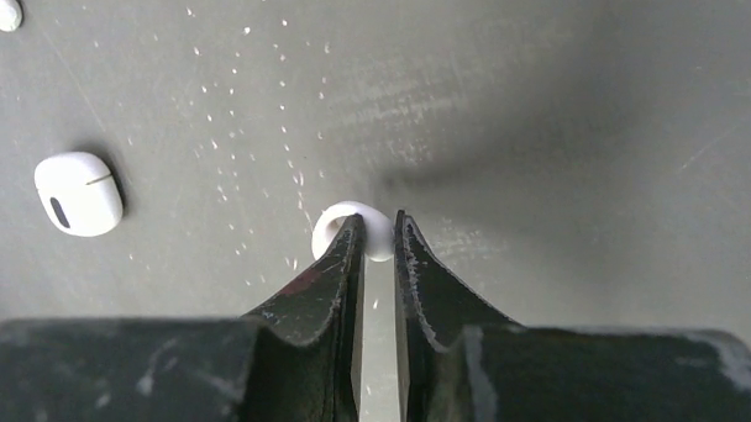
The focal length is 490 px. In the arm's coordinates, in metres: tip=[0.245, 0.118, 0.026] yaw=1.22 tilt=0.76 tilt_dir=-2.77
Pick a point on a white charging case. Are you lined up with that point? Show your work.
White charging case: at (75, 185)
Spot straight below the gripper: (408, 207)
Offset right in the image ≈ -0.179 m
Offset up in the image ≈ -0.025 m, after correcting for the viewing angle (in raw pixels, the point is above the landing spot)
Image right, in the arm's axes = (cos(yaw), sin(yaw)) = (cos(1.22), sin(1.22)) = (0.344, 0.939)
Image up, in the arm's axes = (-sin(yaw), cos(yaw)) = (-0.939, 0.344)
Move = offset right · image right + offset up · image up = -0.179 · (0.344, 0.939) + (-0.025) · (-0.939, 0.344) = (-0.038, -0.177) m
New position = tip + move = (0.245, 0.118) + (-0.038, -0.177) = (0.207, -0.059) m
Length of the move = √((-0.038)² + (-0.177)²) = 0.181 m
Lined up (within 0.02 m)? 0.181 ≥ 0.02, so no
